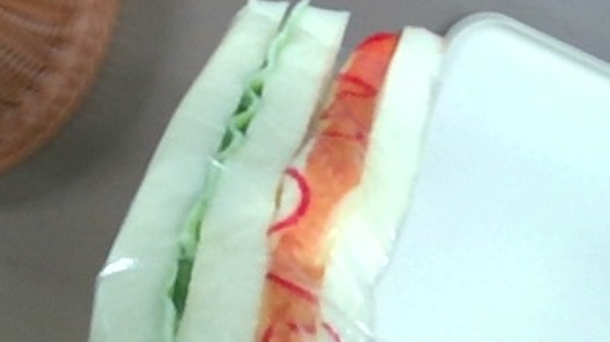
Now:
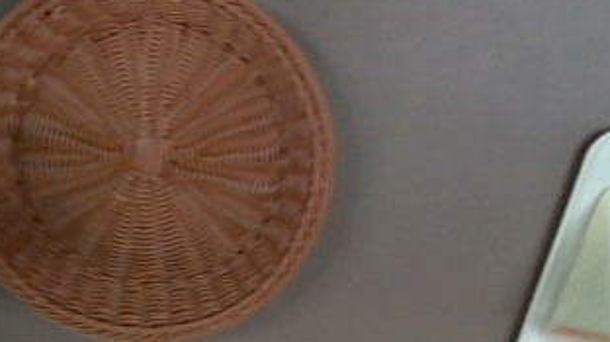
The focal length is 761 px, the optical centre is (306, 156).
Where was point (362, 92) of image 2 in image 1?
out of view
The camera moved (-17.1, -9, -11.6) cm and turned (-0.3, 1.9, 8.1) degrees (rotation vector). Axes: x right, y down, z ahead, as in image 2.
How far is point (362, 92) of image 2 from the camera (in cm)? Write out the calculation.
Match in image 1: out of view, so can't triangulate
Depth ≈ 63.0 cm
